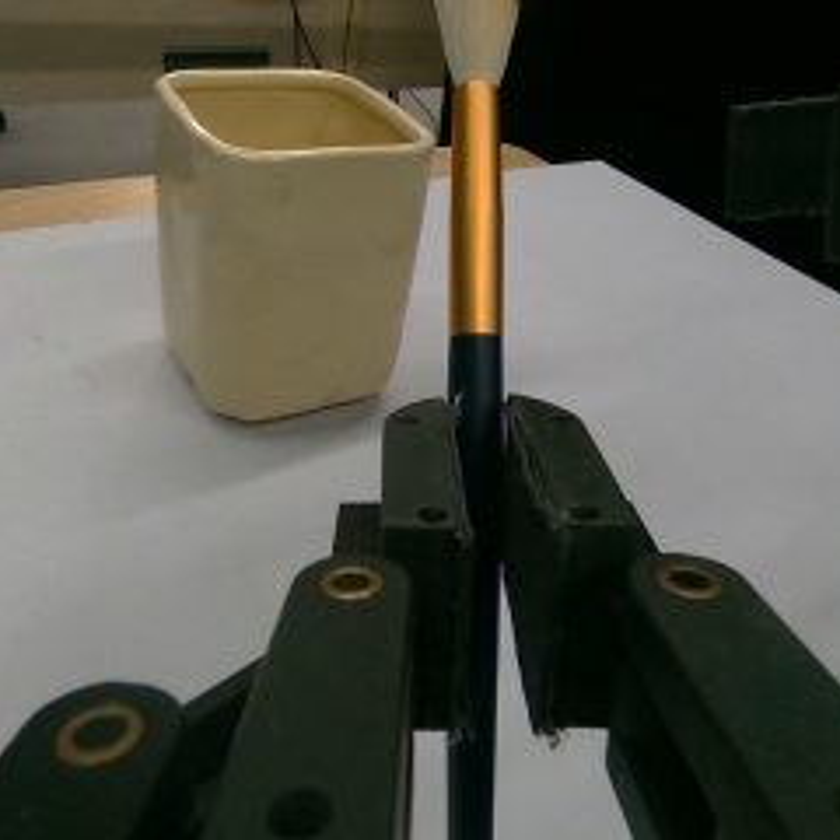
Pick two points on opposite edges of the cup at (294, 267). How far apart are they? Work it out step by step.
Actual size ≈ 13.0 cm
Edge pixels: (294, 71), (294, 411)
Apparent size = 411 - 71 = 340 px
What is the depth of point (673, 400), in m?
0.355
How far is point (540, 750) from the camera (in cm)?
20.8
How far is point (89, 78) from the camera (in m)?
1.341
